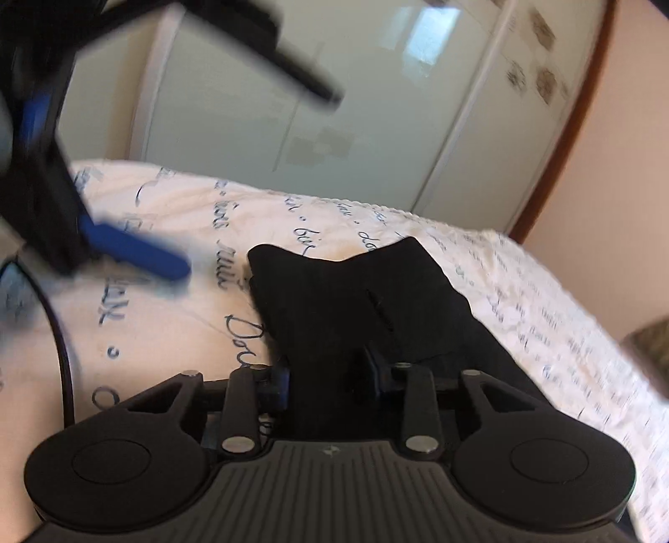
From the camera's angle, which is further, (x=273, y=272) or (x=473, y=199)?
(x=473, y=199)

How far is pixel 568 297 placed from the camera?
1.622 feet

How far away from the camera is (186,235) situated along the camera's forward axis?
0.188 meters

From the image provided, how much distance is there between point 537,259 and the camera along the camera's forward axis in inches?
50.24

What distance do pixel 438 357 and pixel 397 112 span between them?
0.683 meters

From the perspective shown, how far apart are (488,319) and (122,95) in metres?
0.663

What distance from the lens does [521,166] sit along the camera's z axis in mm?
1071

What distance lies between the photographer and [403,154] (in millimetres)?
757

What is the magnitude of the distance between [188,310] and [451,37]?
33.41 inches

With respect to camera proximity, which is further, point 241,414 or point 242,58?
point 242,58

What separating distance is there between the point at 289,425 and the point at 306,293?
74mm

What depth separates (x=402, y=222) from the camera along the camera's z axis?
0.396 meters

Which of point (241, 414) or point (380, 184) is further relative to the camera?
point (380, 184)

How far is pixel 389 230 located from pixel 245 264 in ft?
0.671

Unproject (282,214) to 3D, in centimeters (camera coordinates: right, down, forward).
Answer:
(-4.4, -5.9, 26.5)

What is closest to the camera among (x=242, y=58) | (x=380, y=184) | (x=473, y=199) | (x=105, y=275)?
(x=105, y=275)

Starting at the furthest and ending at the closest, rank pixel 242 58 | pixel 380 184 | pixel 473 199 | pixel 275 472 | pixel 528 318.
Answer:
pixel 473 199, pixel 380 184, pixel 242 58, pixel 528 318, pixel 275 472

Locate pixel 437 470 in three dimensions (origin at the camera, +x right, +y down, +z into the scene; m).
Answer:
(0.019, 0.035, 0.048)

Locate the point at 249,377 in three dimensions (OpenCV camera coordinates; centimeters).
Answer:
(-2.5, 2.8, 8.7)

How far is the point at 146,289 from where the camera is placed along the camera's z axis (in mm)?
138

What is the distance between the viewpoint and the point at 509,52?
2.226ft

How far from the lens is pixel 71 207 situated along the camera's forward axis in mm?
98

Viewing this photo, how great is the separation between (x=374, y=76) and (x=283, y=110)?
0.728 ft
